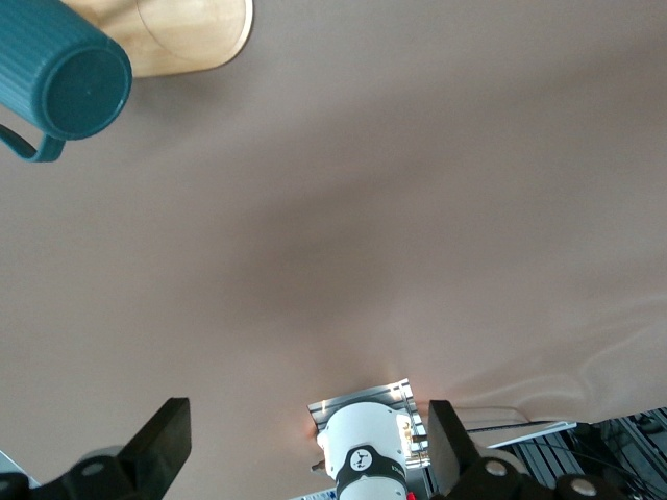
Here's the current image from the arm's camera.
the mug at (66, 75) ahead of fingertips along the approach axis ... 97 millimeters
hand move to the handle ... Left 193 millimeters, up 128 millimeters, forward 134 millimeters
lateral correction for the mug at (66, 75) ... Left
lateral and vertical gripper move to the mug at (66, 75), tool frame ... Left 157 millimeters, up 165 millimeters
